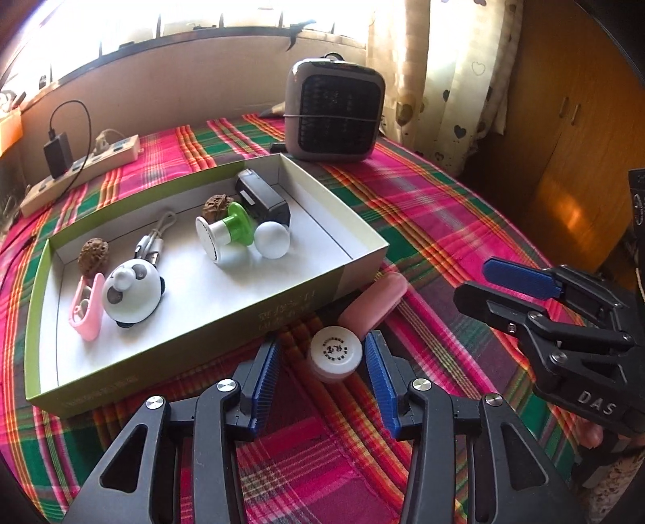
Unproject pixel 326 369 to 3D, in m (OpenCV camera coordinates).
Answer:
(0.002, 0.045, 0.112)

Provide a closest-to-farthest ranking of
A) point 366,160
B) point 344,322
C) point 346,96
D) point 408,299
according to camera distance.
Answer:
1. point 344,322
2. point 408,299
3. point 346,96
4. point 366,160

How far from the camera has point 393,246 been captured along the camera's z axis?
204mm

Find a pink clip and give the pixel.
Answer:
[87,310]

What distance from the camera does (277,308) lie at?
12.1 centimetres

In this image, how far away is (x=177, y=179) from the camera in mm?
172

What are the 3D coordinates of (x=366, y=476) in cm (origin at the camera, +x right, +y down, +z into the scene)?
(2.2, 10.1, 9.2)

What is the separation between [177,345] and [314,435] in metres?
0.078

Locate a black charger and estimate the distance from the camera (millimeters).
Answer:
[262,200], 177 millimeters

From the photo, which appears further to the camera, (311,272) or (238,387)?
(311,272)

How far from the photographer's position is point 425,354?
0.143 meters

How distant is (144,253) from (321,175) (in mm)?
204

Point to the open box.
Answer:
(282, 310)

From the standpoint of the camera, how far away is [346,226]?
177mm

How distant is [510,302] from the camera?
0.314ft

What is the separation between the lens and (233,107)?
17.83 inches

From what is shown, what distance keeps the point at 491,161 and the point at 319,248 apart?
95.0 cm

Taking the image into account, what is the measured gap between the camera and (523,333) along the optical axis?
0.271 feet

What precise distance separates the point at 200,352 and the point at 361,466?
0.099 meters

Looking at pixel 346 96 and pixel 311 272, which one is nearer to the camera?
pixel 311 272

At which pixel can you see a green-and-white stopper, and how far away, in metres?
(226, 236), 0.154 metres

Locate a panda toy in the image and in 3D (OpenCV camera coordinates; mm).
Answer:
[131,292], at (-116, 11, 118)

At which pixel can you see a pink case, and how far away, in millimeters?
(373, 304), 135 millimeters
